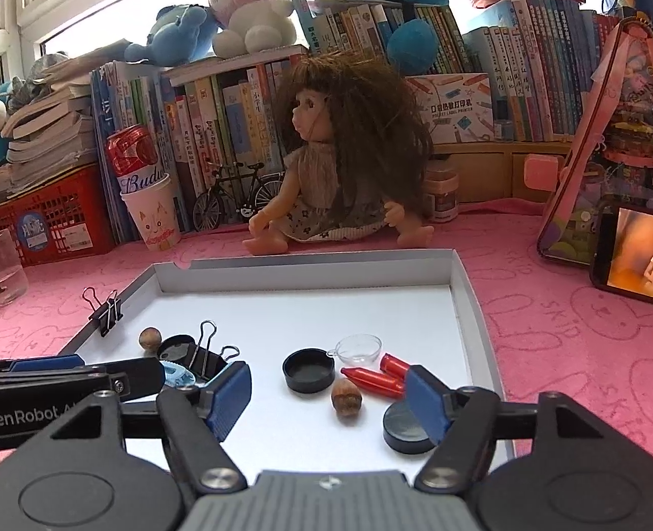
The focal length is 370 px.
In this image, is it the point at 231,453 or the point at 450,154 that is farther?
the point at 450,154

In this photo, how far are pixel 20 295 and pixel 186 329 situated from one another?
0.384 m

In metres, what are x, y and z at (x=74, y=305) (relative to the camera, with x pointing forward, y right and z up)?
(0.388, -0.307, -0.046)

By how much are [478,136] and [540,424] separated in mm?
482

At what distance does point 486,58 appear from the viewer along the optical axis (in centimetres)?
43.9

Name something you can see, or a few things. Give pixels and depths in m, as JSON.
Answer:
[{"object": "nut", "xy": [347, 402], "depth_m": 0.202}, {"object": "black lid", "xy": [406, 429], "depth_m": 0.181}]

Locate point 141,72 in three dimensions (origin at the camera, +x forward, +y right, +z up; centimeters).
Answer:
(50.0, -29.7, 31.1)

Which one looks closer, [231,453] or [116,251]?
[231,453]

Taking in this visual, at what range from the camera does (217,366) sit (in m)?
0.241

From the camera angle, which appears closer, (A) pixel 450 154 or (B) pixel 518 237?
(B) pixel 518 237

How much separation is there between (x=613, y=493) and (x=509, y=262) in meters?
0.339

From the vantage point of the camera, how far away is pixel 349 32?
48.1 centimetres

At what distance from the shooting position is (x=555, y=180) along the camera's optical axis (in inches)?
13.22

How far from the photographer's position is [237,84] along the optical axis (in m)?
0.506

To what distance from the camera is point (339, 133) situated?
388mm

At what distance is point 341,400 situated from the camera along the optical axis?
0.203 metres

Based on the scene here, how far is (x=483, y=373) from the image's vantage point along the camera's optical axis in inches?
7.76

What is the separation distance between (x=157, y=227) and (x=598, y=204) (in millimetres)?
540
